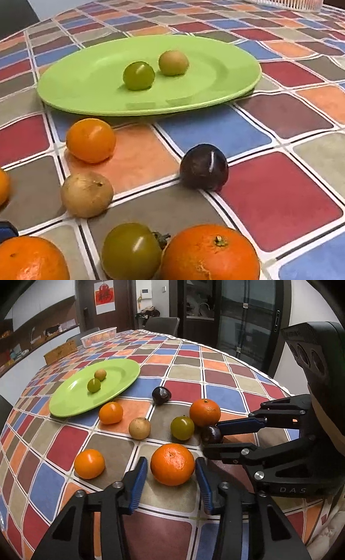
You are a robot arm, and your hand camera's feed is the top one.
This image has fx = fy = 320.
Compare the depth of the point at <318, 1> and the point at <343, 110>. Which is farther?
A: the point at <318, 1>
B: the point at <343, 110>
A
Depth check: is the point at <75, 154> in front of the point at <185, 45> from the camera's point of view?
A: No
B: Yes
B
Next, the distance between the point at <75, 154> and the point at <224, 205>.
A: 5.0 cm
B: 20.7 cm
C: 2.4 cm
D: 10.2 cm
D
For this image, determine the depth of the point at <224, 205>.
A: 28.8 cm
B: 17.7 cm
B
whether the point at <2, 94> is farther from the viewer than the point at <225, 179>
A: No
B: Yes
B
What is the true 3D distance from the point at <225, 179> to the point at <185, 45>?
A: 24.9 cm
B: 6.2 cm
C: 3.1 cm
D: 12.5 cm
A
